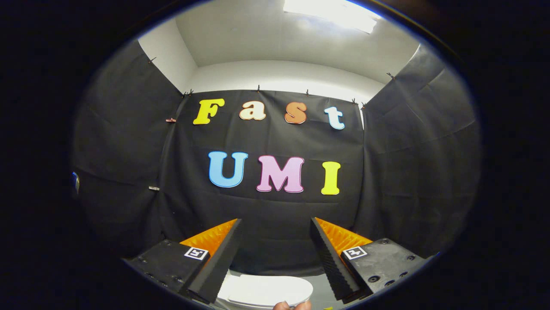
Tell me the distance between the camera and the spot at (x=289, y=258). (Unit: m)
0.884
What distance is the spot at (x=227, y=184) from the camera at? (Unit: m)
1.009
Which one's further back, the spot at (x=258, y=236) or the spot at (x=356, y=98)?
spot at (x=356, y=98)
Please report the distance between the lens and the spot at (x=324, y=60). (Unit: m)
1.735
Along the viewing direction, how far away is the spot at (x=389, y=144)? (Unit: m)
0.845
